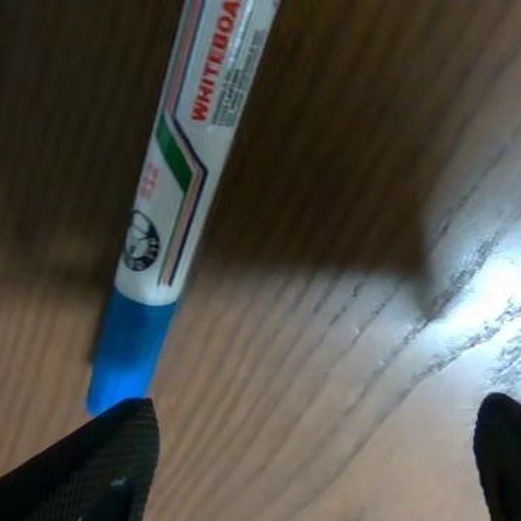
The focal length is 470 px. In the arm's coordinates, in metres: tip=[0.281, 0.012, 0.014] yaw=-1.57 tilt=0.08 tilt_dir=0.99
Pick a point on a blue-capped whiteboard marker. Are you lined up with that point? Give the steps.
Blue-capped whiteboard marker: at (180, 188)
Going straight down, the gripper lands at: (320, 349)
Gap right in the image ~ -0.028 m
Gap up in the image ~ 0.046 m
Image right, in the arm's axes = (cos(yaw), sin(yaw)) = (cos(-1.57), sin(-1.57)) = (0.001, -1.000)
Image up, in the arm's axes = (-sin(yaw), cos(yaw)) = (1.000, 0.001)
Move = gap right * image right + gap up * image up = -0.028 * (0.001, -1.000) + 0.046 * (1.000, 0.001) = (0.046, 0.028) m
Target = tip + move = (0.281, 0.012) + (0.046, 0.028) = (0.327, 0.040) m
Distance to move = sqrt(0.046**2 + 0.028**2) = 0.054 m
Lined up (within 0.02 m)? 0.054 >= 0.02, so no
